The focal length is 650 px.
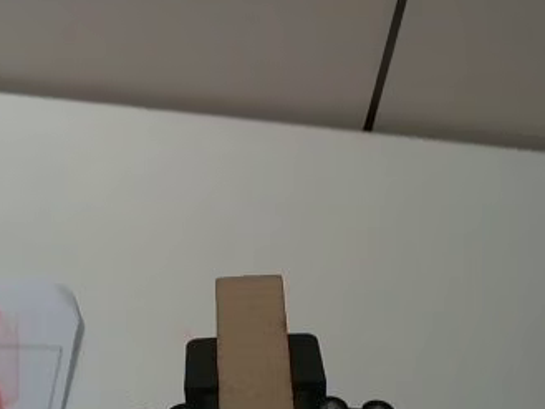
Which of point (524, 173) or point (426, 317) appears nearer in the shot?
point (426, 317)

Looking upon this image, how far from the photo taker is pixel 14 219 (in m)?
0.28

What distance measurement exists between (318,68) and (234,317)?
18.1cm

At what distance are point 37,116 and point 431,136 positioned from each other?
200mm

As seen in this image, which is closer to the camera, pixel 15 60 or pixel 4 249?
pixel 4 249

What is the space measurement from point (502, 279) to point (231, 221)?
4.73 inches

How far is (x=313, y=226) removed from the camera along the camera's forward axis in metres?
0.29

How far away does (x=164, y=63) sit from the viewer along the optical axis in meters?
0.32

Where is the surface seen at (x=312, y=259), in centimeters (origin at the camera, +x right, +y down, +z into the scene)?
(1.7, 2.4, 28.5)

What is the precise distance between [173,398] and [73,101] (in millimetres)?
159

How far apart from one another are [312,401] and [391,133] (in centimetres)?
21.3

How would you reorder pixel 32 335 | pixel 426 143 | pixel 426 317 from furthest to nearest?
1. pixel 426 143
2. pixel 426 317
3. pixel 32 335

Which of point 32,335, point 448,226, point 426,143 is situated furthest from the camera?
point 426,143

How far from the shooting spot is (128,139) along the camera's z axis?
0.31 m

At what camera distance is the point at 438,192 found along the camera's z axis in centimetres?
30.7

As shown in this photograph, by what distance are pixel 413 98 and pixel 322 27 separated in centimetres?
6.1

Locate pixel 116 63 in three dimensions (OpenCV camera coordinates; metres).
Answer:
(-0.079, -0.071, 0.324)

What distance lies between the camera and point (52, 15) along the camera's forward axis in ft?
1.00

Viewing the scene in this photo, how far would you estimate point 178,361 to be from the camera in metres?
0.26

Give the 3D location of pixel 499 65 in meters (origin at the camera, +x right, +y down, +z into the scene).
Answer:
(0.104, -0.064, 0.304)

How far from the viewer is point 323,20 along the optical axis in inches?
11.59

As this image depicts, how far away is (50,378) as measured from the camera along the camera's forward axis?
247 mm

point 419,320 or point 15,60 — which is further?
point 15,60
